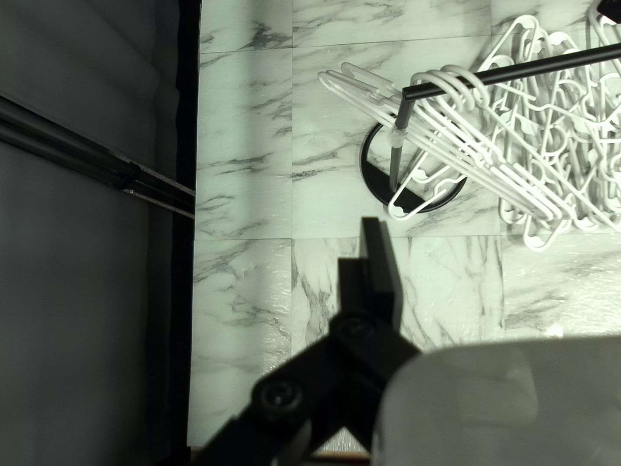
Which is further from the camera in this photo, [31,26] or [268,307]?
[268,307]

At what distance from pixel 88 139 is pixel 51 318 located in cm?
24.5

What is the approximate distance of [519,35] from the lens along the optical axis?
2.336 feet

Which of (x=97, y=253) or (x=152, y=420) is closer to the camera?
(x=97, y=253)

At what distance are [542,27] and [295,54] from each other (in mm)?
376

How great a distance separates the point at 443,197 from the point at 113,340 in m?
0.53

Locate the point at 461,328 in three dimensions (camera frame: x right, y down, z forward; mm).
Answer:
(216, 136, 667)

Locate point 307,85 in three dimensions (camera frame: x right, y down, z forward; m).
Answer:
(-0.004, -0.232, 0.756)

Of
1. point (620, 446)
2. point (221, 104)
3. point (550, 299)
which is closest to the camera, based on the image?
point (620, 446)

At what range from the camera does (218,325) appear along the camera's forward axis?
0.72 metres

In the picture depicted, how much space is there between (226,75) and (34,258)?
40.2cm

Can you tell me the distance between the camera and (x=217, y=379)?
0.71 m

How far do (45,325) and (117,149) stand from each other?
29.1 centimetres

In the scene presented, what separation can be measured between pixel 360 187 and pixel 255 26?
1.050 feet

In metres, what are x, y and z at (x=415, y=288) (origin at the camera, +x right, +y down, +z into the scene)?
(0.153, 0.082, 0.685)

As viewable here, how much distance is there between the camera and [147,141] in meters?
0.83

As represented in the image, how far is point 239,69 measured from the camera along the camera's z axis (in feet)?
2.55

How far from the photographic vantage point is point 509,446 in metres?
0.07

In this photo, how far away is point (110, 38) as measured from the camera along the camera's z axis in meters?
0.74

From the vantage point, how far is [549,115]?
0.67 meters

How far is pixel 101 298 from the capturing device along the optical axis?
688 millimetres

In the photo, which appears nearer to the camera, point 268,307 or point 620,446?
point 620,446

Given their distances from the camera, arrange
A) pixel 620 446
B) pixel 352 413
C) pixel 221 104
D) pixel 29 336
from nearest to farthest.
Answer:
pixel 620 446
pixel 352 413
pixel 29 336
pixel 221 104
